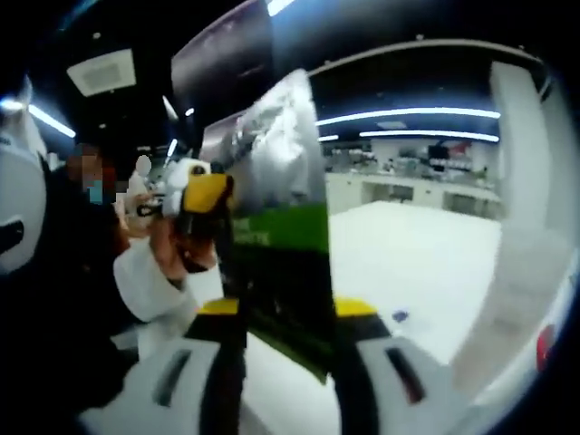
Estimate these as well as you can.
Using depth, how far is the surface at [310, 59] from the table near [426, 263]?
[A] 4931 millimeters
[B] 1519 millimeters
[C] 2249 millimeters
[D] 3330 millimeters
[D] 3330 millimeters

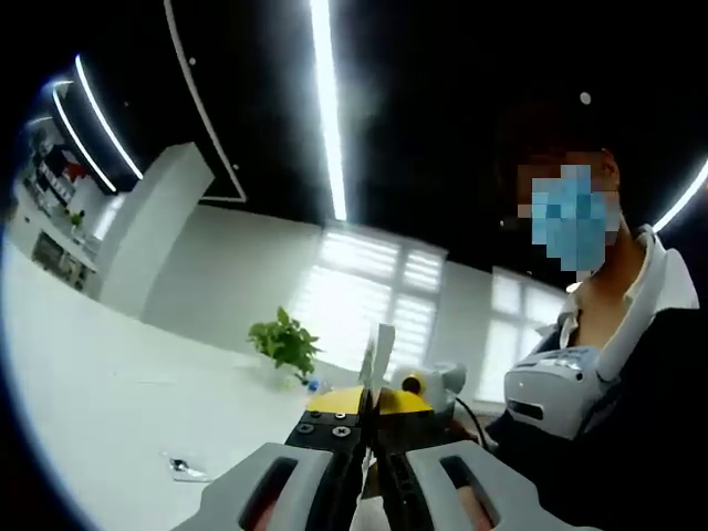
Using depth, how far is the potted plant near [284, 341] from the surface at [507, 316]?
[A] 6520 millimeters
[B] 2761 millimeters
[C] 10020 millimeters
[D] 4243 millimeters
[B] 2761 millimeters

